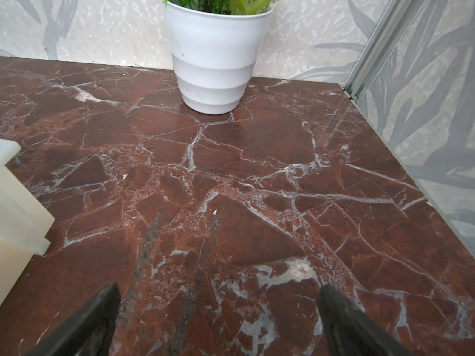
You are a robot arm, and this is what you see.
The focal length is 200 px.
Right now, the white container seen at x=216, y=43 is 21.5cm from the gripper tips.
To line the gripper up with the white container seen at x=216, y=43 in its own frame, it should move 0.4cm right and 11.0cm up.
